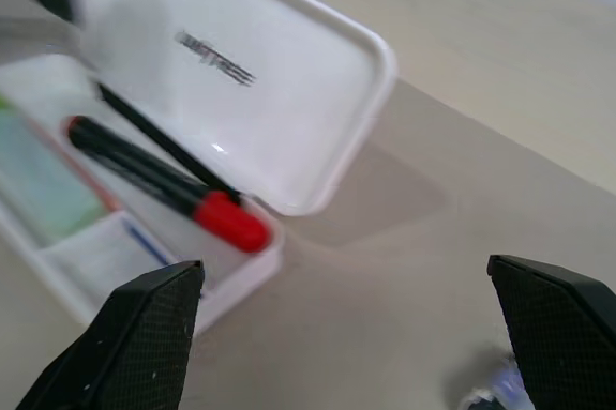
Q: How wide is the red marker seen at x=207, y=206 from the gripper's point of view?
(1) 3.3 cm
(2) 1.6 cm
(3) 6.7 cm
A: (2) 1.6 cm
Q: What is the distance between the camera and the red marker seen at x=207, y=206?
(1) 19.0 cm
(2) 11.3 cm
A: (1) 19.0 cm
